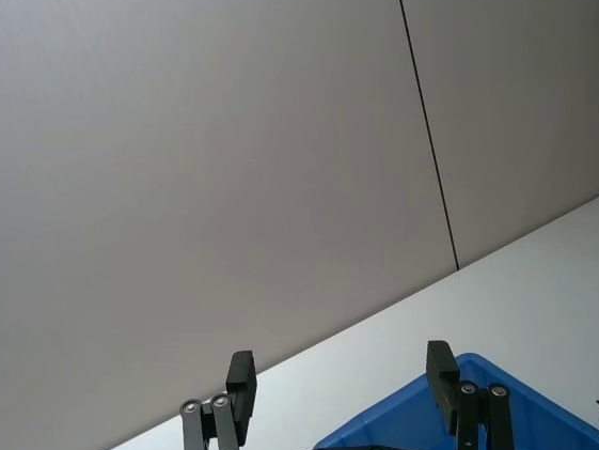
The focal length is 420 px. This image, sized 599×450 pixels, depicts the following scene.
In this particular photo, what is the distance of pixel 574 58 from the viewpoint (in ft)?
2.27

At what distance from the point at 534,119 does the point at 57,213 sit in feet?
2.36

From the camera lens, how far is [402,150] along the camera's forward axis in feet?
2.02

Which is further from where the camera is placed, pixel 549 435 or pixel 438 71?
pixel 438 71

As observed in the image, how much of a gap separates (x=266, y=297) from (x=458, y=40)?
47.2 cm

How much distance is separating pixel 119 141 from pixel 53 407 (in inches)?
12.83

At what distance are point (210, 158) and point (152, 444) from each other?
14.11 inches

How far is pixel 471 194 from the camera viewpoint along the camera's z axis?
26.56 inches

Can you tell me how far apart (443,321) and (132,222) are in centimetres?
42.1

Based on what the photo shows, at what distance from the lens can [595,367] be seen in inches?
16.29

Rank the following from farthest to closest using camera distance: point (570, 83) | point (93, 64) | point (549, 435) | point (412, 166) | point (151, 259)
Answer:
1. point (570, 83)
2. point (412, 166)
3. point (151, 259)
4. point (93, 64)
5. point (549, 435)

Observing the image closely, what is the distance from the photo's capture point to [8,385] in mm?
492

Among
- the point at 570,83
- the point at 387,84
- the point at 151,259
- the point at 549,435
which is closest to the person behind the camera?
the point at 549,435

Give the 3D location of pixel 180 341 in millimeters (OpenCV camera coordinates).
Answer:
(-153, 151, 554)

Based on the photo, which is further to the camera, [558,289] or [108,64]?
[558,289]

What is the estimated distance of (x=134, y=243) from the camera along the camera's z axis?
512 mm

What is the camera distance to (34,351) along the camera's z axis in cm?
49.5

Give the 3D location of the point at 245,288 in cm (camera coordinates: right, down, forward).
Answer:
(-7.3, 8.5, 57.1)

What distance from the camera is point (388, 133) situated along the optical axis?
0.60 metres

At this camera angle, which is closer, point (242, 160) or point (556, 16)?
point (242, 160)

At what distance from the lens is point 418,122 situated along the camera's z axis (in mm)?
617

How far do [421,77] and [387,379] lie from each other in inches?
16.55

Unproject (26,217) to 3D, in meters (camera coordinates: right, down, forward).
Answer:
(-0.298, -0.008, 0.468)
